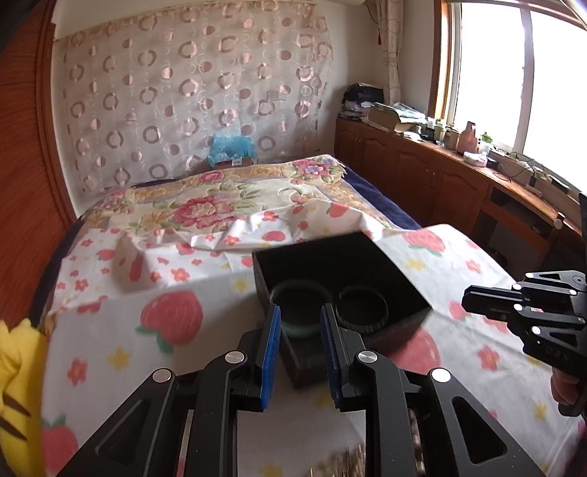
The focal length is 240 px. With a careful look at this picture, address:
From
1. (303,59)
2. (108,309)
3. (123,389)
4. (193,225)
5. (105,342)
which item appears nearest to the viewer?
(123,389)

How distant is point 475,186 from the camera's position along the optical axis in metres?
1.008

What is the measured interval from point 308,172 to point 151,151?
1.293 metres

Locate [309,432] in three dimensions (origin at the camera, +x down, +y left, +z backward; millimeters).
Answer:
(151, -11, -143)

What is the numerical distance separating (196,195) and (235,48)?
4.297ft

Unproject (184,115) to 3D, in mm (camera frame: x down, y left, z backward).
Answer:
(-961, 853, -1567)

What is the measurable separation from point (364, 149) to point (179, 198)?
1.472m

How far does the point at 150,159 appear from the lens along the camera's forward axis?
1.625 metres

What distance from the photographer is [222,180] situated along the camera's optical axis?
1204 mm

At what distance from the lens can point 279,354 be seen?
20.4 centimetres

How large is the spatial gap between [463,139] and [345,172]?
0.870 meters

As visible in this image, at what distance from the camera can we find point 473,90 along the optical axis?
1.201m

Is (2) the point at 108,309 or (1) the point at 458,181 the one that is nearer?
(2) the point at 108,309

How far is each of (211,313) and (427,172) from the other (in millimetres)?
1502

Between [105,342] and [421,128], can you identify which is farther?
[421,128]

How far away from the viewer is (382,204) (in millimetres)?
1061

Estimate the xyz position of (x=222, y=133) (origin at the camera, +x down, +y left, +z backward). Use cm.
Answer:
(-86.7, 58.6, -179.8)

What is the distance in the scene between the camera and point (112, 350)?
0.599 feet

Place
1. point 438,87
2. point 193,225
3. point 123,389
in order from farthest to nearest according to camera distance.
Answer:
point 438,87
point 193,225
point 123,389

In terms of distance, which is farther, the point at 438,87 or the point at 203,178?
the point at 438,87

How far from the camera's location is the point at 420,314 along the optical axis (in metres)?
0.174

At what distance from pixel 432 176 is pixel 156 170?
2026 millimetres

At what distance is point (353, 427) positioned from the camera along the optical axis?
145 millimetres
